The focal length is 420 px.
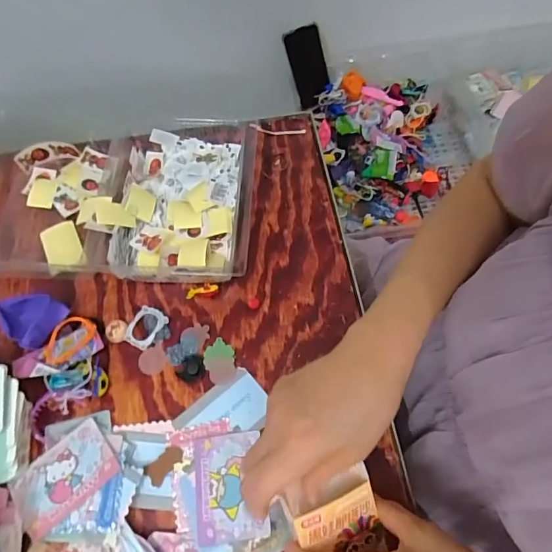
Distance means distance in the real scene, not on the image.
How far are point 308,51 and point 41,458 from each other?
2.681 feet

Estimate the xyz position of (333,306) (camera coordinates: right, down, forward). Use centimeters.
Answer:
(6.4, 3.4, 46.3)

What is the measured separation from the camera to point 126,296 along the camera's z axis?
1.573 ft

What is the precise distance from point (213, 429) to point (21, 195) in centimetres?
37.1

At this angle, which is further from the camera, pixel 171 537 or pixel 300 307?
pixel 300 307

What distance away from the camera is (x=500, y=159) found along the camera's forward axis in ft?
1.040

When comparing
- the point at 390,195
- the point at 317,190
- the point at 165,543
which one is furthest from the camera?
the point at 390,195

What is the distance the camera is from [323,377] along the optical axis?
11.03 inches

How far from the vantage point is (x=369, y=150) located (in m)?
0.881

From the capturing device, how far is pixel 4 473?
1.283 feet

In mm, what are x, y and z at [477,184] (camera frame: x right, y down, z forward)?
(182, -82, 371)

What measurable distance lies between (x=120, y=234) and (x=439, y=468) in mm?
400

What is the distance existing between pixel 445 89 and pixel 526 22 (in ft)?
0.633

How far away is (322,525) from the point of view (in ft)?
1.030

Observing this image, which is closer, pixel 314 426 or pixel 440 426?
pixel 314 426

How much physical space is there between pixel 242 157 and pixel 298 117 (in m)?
0.108

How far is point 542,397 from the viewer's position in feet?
0.739

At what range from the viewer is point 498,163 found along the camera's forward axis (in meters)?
0.319

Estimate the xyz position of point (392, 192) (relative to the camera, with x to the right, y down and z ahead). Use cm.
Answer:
(24.1, -17.2, 85.6)

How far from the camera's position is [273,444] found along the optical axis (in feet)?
0.889

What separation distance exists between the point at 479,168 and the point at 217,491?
1.239 feet

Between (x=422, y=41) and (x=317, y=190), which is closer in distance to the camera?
(x=317, y=190)

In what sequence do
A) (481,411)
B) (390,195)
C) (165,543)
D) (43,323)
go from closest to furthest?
1. (481,411)
2. (165,543)
3. (43,323)
4. (390,195)
